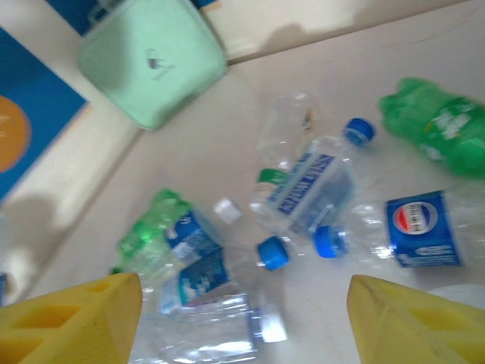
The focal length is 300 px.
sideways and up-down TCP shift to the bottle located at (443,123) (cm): right by 17, up by 0
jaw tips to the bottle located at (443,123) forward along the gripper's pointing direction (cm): 18
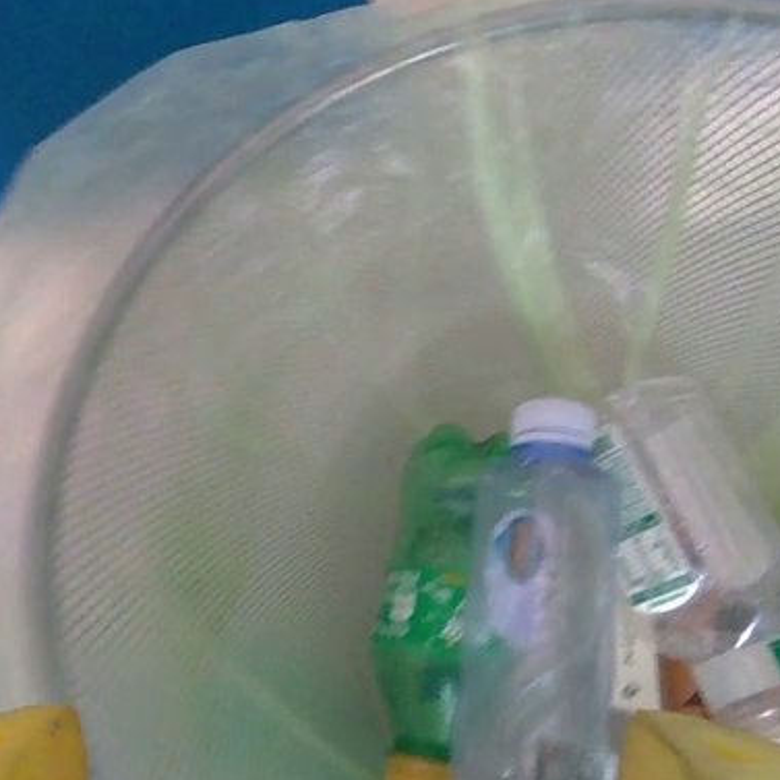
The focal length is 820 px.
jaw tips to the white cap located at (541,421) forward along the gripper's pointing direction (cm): 22
